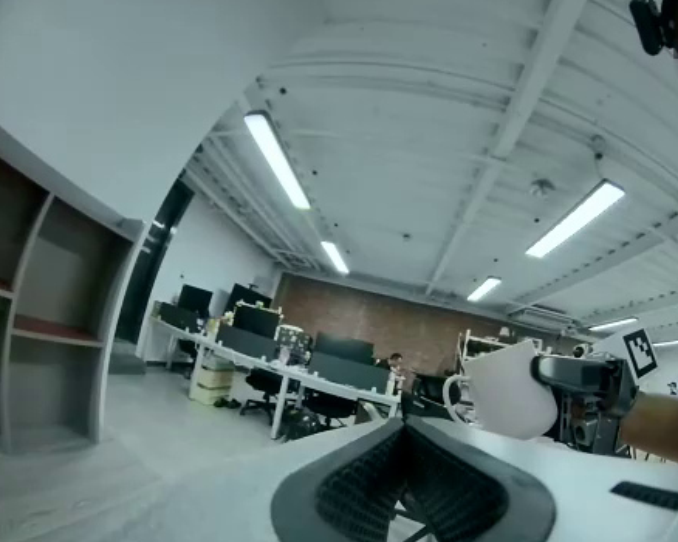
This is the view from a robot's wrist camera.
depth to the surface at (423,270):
437 cm.
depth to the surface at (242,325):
277 cm.
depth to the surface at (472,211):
208 cm.
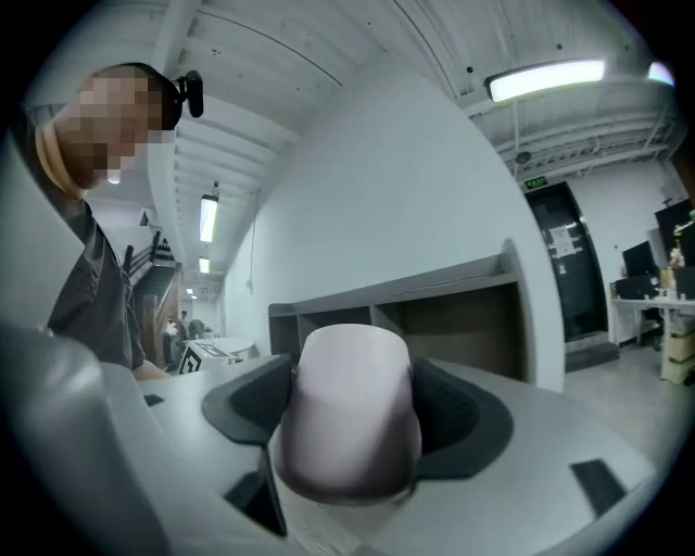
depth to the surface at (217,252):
329 cm.
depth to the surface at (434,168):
40 cm.
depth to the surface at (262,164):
150 cm.
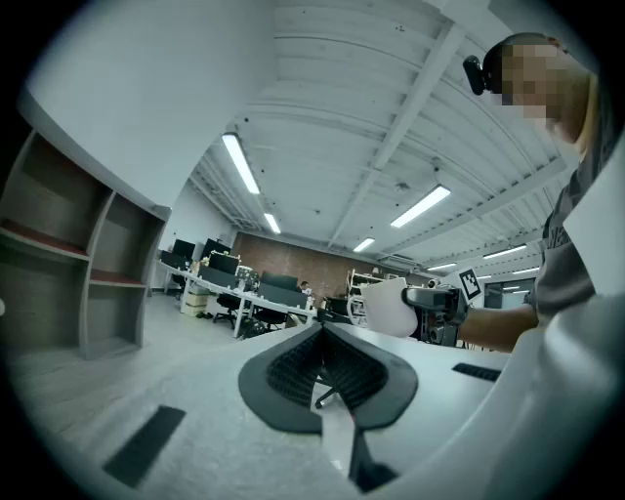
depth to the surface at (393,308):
20 cm.
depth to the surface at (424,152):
137 cm.
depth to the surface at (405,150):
145 cm.
